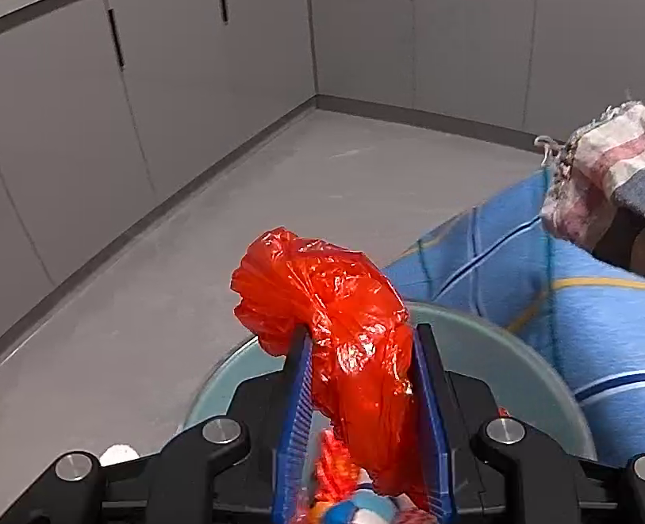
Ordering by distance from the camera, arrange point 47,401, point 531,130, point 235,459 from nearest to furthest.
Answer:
point 235,459
point 47,401
point 531,130

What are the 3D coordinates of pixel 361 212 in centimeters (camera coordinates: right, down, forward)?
(11.0, -14.2, 138.5)

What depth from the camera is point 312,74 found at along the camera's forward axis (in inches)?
69.97

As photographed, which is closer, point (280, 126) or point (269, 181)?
point (269, 181)

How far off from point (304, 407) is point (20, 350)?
124.4cm

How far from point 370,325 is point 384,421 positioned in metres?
0.02

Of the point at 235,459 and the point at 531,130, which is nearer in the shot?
the point at 235,459

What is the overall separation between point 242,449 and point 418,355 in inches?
1.77

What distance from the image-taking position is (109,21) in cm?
97.4

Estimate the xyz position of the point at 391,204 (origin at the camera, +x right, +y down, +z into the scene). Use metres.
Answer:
(0.198, -0.164, 1.394)

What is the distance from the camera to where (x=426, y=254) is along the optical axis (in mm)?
489

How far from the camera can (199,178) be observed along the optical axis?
1478 millimetres

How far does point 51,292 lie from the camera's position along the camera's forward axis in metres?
1.11

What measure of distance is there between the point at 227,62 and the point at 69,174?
606mm

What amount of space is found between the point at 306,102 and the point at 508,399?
66.76 inches

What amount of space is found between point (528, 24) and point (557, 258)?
126.4 cm

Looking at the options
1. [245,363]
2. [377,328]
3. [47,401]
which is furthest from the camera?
[47,401]

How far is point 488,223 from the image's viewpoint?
0.41 meters

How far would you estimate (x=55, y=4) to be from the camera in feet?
2.74

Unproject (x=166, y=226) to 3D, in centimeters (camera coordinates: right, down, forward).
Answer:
(-46.5, -10.0, 140.2)

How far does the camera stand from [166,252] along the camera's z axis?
1316 mm

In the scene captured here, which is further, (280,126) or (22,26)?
(280,126)

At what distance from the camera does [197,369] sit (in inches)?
40.11
